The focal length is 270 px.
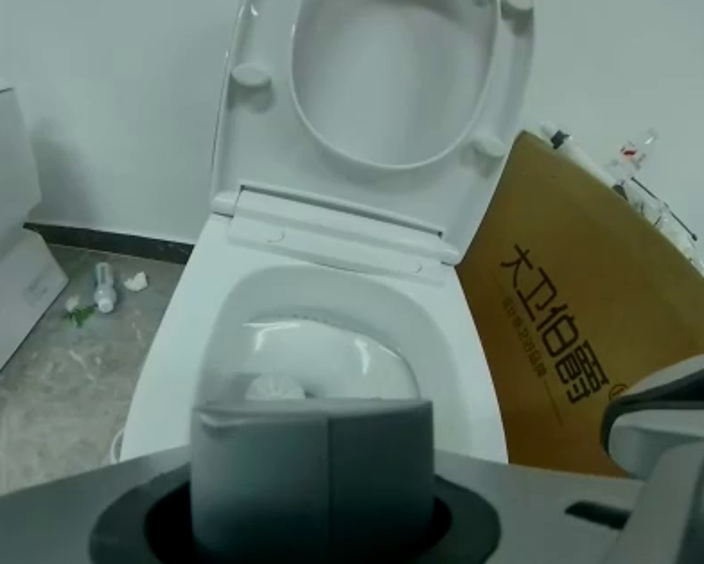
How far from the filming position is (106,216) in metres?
0.640

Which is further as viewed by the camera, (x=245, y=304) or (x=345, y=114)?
(x=345, y=114)

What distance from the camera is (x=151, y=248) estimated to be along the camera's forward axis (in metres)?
0.741

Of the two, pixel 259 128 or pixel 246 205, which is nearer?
pixel 259 128

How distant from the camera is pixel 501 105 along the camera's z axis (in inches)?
12.39

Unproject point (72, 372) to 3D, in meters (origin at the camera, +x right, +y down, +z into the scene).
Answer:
(-0.681, 0.221, 0.425)

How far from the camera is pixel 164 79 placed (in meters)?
0.448

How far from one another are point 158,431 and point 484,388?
1.040 feet

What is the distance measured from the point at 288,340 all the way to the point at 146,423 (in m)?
0.274

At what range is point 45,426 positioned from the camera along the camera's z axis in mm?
313

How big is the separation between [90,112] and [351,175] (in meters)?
0.726

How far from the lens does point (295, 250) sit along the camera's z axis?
13.20 inches

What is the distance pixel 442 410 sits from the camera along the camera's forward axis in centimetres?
28.6

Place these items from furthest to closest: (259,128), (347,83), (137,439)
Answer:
(347,83), (259,128), (137,439)

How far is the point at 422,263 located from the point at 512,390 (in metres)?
0.349

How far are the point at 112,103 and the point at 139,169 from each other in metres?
0.193

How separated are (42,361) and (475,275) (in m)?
1.168

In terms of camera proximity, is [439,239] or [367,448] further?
[439,239]

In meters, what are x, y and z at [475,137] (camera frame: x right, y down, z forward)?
(0.165, -0.186, 0.334)

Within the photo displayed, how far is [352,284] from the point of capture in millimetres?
372

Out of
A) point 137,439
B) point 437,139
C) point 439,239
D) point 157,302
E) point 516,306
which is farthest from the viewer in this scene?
point 157,302

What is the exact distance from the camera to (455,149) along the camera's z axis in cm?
33.7

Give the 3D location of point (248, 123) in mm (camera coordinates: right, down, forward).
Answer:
(-117, -199, 293)
